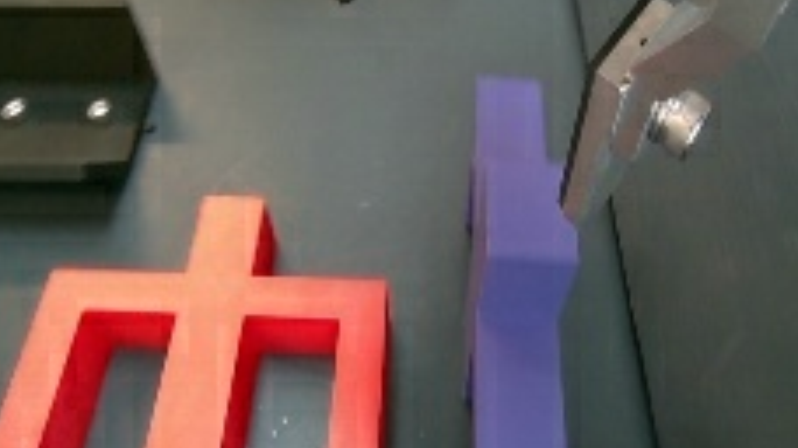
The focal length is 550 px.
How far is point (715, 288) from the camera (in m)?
0.242
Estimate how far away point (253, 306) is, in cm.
24.4
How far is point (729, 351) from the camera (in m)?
0.230
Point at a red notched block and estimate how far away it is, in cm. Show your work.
Position in the image: (215, 320)
Opposite edges: (30, 340), (387, 356)
Span in the image = √((387 − 30)² + (356 − 340)²) = 357 px
True span ≈ 15.6 cm
Distance = focal length × true span ÷ span in the image = 550 × 15.6 ÷ 357 = 24.0 cm
